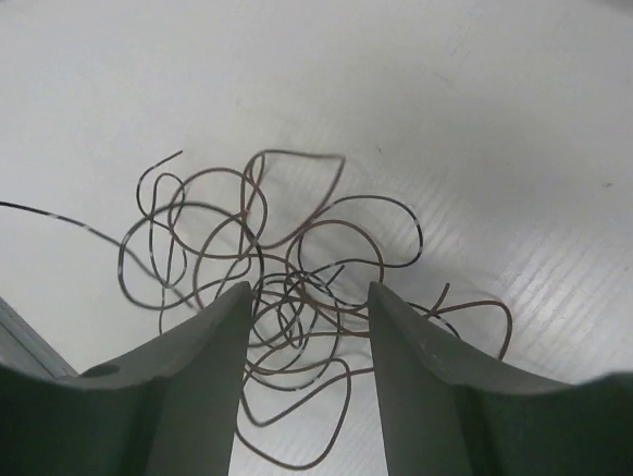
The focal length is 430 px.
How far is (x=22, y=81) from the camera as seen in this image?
29.7 cm

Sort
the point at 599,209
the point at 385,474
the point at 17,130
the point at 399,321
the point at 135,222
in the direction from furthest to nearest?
the point at 17,130 → the point at 135,222 → the point at 385,474 → the point at 599,209 → the point at 399,321

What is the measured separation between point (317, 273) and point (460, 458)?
16.1 centimetres

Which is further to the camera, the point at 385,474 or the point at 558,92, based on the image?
the point at 385,474

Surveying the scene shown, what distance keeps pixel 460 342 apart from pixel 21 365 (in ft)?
1.07

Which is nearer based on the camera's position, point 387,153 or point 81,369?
point 387,153

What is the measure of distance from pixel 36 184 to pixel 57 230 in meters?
0.04

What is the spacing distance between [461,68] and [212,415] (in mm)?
180

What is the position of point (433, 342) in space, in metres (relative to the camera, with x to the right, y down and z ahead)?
(0.026, 0.023, 0.093)

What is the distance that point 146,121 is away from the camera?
258mm

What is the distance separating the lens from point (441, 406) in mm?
67

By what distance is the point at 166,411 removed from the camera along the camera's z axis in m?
0.06

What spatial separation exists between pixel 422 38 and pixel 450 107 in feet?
0.12

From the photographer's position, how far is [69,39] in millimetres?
281

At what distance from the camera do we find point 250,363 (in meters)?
0.22

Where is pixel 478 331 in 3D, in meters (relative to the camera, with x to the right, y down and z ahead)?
(0.074, 0.043, 0.193)

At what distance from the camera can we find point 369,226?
211 mm

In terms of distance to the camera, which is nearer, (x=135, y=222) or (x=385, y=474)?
(x=385, y=474)

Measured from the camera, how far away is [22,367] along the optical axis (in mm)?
298

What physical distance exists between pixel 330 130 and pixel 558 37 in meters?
0.11

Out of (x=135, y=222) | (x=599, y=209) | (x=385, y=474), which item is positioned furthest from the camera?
(x=135, y=222)

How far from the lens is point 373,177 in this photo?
8.27 inches

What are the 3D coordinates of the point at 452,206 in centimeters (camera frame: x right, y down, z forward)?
(6.3, -1.4, 19.7)
